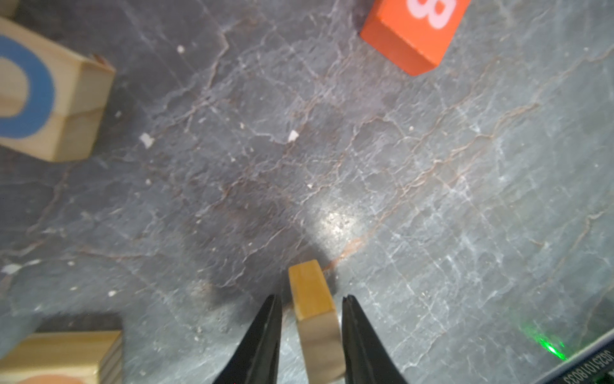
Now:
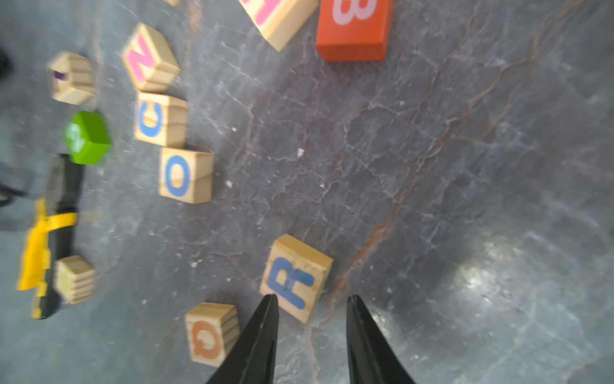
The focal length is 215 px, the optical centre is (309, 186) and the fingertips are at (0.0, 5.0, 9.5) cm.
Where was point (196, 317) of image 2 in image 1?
[27, 371]
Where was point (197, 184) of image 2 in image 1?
[71, 125]
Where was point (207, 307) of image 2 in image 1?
[52, 344]
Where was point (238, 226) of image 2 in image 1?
[153, 213]
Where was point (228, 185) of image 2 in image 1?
[143, 141]
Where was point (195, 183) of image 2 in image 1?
[66, 121]
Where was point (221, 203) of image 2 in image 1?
[118, 167]
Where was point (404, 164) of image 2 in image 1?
[394, 187]
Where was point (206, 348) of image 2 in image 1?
out of view
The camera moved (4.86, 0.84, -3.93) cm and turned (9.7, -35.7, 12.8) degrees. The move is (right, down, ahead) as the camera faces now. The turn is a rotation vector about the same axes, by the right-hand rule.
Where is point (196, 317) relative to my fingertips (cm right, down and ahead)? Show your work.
In image 1: (27, 371)
Lens distortion: small
Without the rotation = (27, 371) rotated by (-9.7, 35.7, -12.8) degrees = (260, 388)
Parallax in y = 388 - 317 = 71 px
Pixels from centre = 388 - 186 = 202 px
Depth = (focal length × move down - pixels from centre × move ahead) / parallax = (215 × 0.84 - 202 × (-3.93)) / 71 = (180.6 - (-793.86)) / 71 = 974.46 / 71 = 13.7 cm
Right of the camera ≈ -7.3 cm
Down from the camera ≈ 7.8 cm
Offset = (right, down, depth) - fingertips = (-7.3, 7.8, 13.7) - (0.0, 5.0, 9.5) = (-7.3, 2.8, 4.2) cm
Would closing now pinch that exact spot? no
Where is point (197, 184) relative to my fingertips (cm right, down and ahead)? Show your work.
In image 1: (71, 125)
Lens distortion: small
Without the rotation = (71, 125) rotated by (-9.7, 35.7, -12.8) degrees = (262, 201)
Parallax in x = 262 - 197 = 65 px
Pixels from centre = 262 - 309 = -47 px
Depth = (focal length × move right - pixels from centre × move ahead) / parallax = (215 × 4.86 - (-47) × (-3.93)) / 65 = (1044.9 - 184.71) / 65 = 860.19 / 65 = 13.2 cm
Right of the camera = (x - centre x) × depth / focal length = (197 - 309) × 13.2 / 215 = -6.9 cm
Down from the camera = (y - centre y) × depth / focal length = (184 - 186) × 13.2 / 215 = -0.1 cm
Offset = (right, down, depth) - fingertips = (-6.9, -0.1, 13.2) - (0.0, 5.0, 9.5) = (-6.9, -5.1, 3.7) cm
Would closing now pinch that exact spot? no
